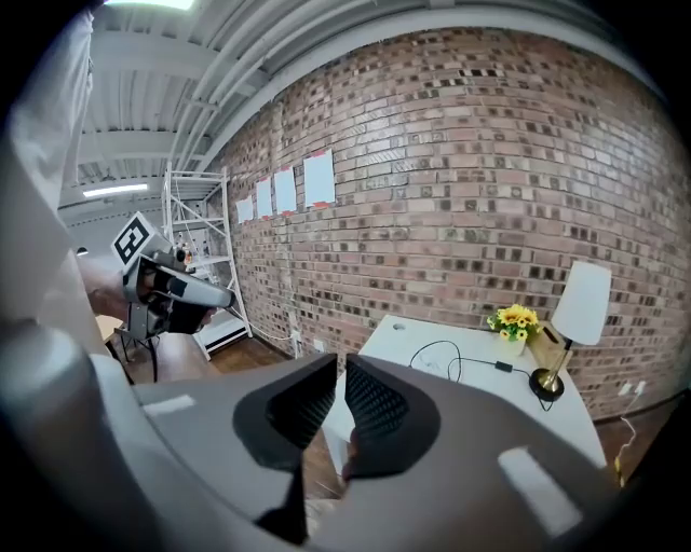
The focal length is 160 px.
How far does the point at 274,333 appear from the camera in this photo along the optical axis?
1.490 meters

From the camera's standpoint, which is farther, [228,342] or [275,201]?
[228,342]

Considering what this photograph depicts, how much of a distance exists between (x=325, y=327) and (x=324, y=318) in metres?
0.069

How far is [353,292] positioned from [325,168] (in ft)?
2.316

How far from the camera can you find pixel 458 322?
2.111 feet

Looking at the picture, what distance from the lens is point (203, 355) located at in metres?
1.382

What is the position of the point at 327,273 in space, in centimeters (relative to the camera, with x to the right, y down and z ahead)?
(-10.7, -0.1, 96.0)

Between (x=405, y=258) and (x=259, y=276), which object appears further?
(x=259, y=276)

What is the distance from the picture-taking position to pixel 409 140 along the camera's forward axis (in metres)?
0.564

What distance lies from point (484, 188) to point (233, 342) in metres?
2.470

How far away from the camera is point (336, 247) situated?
34.84 inches

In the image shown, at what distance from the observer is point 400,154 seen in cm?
60.4

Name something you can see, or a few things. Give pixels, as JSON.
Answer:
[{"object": "lamp", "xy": [581, 307]}]

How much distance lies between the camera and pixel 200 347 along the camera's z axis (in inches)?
57.14

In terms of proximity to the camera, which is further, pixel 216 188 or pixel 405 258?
pixel 216 188

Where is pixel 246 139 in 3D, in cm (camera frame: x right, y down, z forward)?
(-90.0, -122.1, 109.6)

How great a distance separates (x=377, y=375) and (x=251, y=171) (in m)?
1.619

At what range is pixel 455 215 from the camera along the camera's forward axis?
1.845 feet
